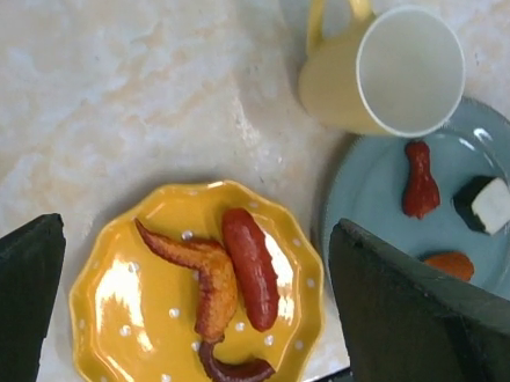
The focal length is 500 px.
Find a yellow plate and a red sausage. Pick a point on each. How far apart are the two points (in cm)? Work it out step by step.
Yellow plate: at (133, 293), depth ≈ 37.0 cm
Red sausage: at (239, 227), depth ≈ 35.8 cm
Gap across the image ≈ 9.2 cm
Depth gap = 37.0 − 35.8 = 1.2 cm
Straight-line distance = √(gap across the image² + depth gap²) = √(9.2² + 1.2²) = 9.3 cm
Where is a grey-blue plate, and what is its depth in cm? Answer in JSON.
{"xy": [478, 146], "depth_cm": 43.2}
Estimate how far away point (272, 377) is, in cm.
39.5
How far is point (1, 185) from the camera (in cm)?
35.2
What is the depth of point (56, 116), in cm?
35.8
